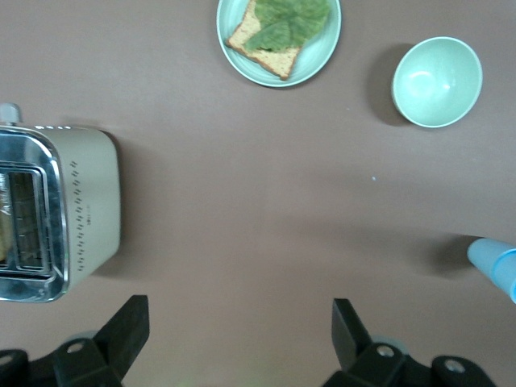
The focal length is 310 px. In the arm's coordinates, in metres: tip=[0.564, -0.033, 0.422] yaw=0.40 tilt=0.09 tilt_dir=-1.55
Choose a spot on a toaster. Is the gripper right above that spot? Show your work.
Toaster: pixel (60, 181)
Going straight down, the gripper lands at: (263, 190)
Gap right in the image ≈ -0.267 m
Gap up in the image ≈ 0.042 m
Image right, in the arm's axes = (cos(yaw), sin(yaw)) = (cos(0.40), sin(0.40)) = (0.921, 0.389)
Image up, in the arm's axes = (-sin(yaw), cos(yaw)) = (-0.389, 0.921)
Move = gap right × image right + gap up × image up = -0.267 × (0.921, 0.389) + 0.042 × (-0.389, 0.921) = (-0.262, -0.065) m
Target = tip + move = (0.564, -0.033) + (-0.262, -0.065) = (0.302, -0.098) m
Distance to move = √((-0.262)² + (-0.065)²) = 0.270 m
Lined up (within 0.02 m)? 0.270 ≥ 0.02, so no
